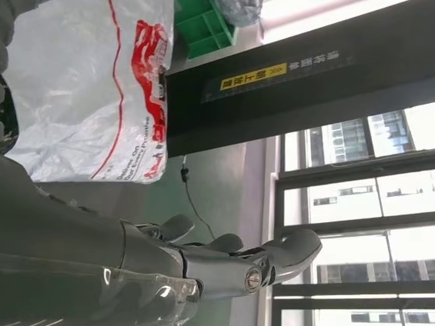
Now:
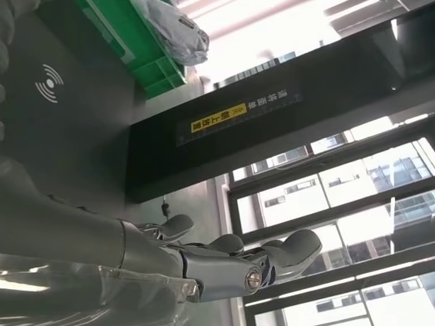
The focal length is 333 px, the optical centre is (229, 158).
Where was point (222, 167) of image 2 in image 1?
[246, 132]
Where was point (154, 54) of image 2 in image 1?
[201, 6]
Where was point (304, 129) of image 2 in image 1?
[350, 98]
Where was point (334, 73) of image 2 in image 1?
[403, 35]
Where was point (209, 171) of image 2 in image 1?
[233, 135]
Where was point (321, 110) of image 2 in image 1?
[376, 77]
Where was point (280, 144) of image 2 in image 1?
[318, 113]
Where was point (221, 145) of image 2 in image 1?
[248, 107]
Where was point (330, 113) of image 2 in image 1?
[388, 82]
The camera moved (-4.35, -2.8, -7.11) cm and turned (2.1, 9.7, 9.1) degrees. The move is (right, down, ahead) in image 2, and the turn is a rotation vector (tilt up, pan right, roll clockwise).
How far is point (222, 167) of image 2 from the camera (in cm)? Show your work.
Match in image 1: (246, 132)
Lens distortion: small
Corrected for the turn = (246, 132) rotated by (-2.1, -9.7, -9.1) degrees = (186, 146)
Shift in x = 186 - 222 = -36 px
Pixels from centre = 186 - 229 = -43 px
Depth = (focal length * move right - pixels from centre * move ahead) / shift = (333 * (-4.35) - (-43) * (-7.11)) / (-36) = (-1448.55 - 305.73) / (-36) = -1754.28 / (-36) = 48.7 cm
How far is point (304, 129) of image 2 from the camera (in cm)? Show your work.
Match in image 1: (350, 98)
Lens distortion: small
Corrected for the turn = (350, 98) rotated by (-2.1, -9.7, -9.1) degrees = (280, 100)
Shift in y = 100 - 129 = -29 px
Pixels from centre = 100 - 158 = -58 px
Depth = (focal length * move down - pixels from centre * move ahead) / shift = (333 * (-2.8) - (-58) * (-7.11)) / (-29) = (-932.4 - 412.38) / (-29) = -1344.78 / (-29) = 46.4 cm
